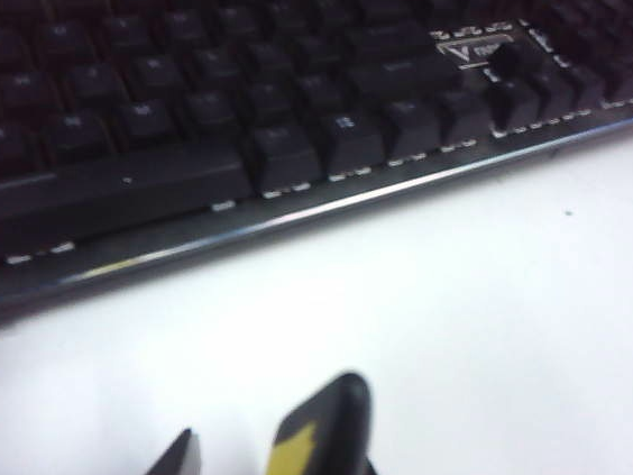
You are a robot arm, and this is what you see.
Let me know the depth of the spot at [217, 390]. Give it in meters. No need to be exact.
The spot at [217, 390] sits about 0.14 meters away.
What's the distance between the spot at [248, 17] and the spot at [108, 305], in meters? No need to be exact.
The distance is about 0.11 meters.
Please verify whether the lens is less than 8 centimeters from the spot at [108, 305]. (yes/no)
no
